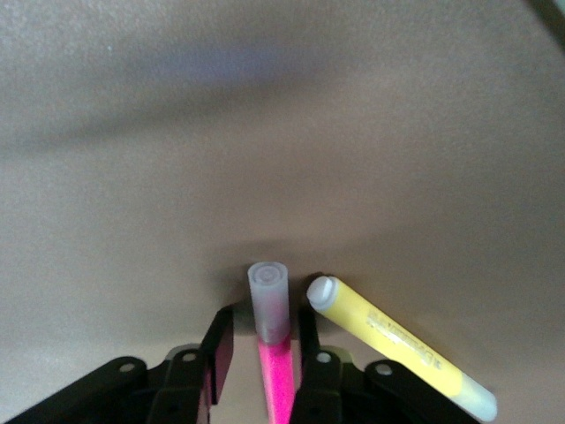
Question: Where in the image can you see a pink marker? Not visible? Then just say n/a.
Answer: (280,374)

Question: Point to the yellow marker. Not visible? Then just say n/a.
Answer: (401,344)

